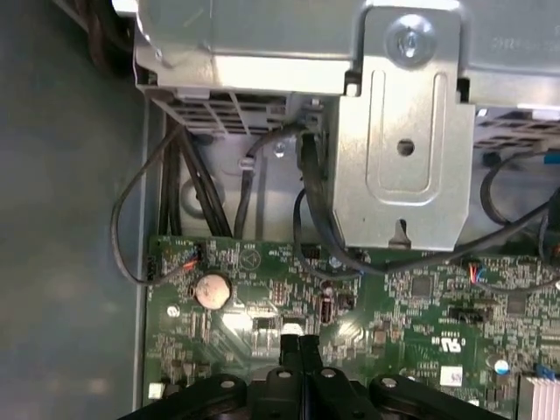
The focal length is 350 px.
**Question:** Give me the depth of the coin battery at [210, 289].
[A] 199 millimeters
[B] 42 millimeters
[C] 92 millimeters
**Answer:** A

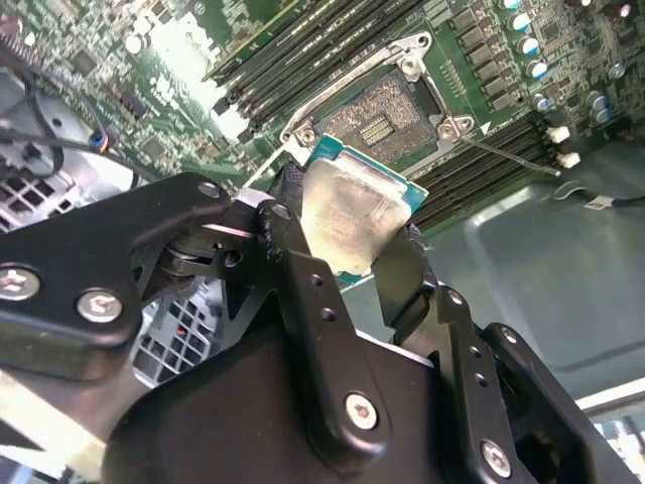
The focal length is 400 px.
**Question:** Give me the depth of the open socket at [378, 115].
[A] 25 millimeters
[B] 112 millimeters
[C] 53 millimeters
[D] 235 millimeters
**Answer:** D

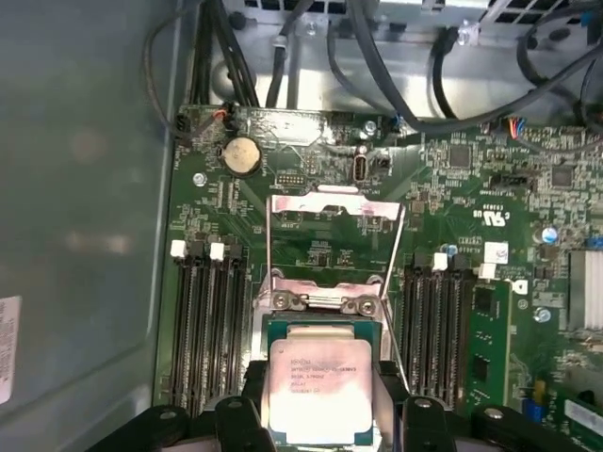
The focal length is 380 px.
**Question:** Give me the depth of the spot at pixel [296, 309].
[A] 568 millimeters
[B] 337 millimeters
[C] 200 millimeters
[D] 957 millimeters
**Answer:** C

